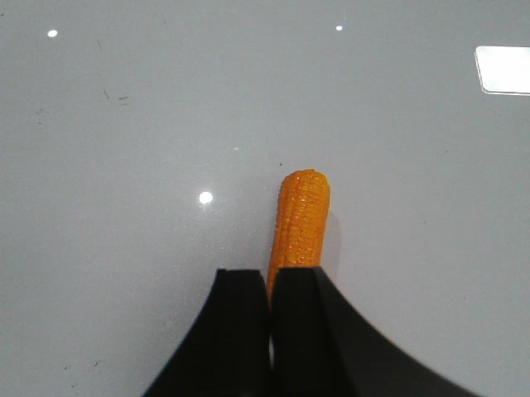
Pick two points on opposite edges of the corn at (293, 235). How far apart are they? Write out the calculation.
Real size ≈ 3.9 cm
Endpoints: (274, 233), (323, 239)
Apparent size = √((323 - 274)² + (239 - 233)²) = 49 px
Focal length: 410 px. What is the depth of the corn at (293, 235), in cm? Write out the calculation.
Depth = focal length · real size / apparent size = 410 · 3.9 / 49 = 32.6 cm
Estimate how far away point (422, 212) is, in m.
0.37
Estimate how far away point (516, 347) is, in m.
0.31
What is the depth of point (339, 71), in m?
0.47
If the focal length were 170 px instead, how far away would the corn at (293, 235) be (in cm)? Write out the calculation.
Depth = focal length · real size / apparent size = 170 · 3.9 / 49 = 13.5 cm
